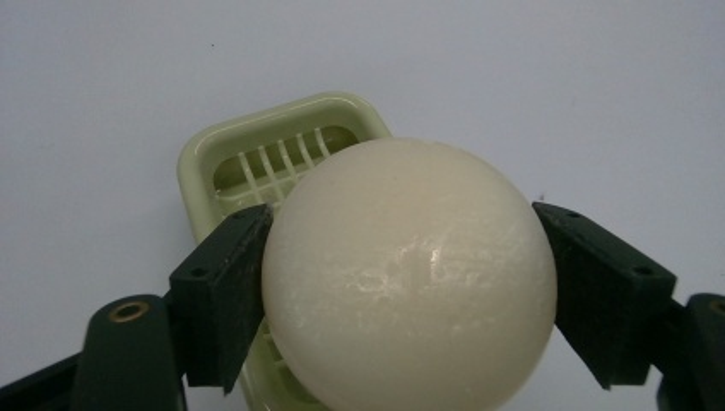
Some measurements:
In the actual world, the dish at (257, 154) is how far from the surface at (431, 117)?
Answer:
9.7 centimeters
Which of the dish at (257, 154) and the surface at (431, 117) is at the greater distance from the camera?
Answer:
The surface at (431, 117).
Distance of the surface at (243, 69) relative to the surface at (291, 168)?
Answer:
It comes to 8.2 centimeters.
